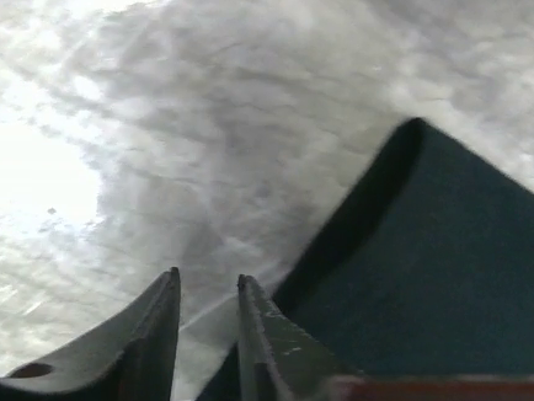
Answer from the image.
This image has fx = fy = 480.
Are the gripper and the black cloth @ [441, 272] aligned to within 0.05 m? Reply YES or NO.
NO
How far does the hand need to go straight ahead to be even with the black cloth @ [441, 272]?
1.3 cm
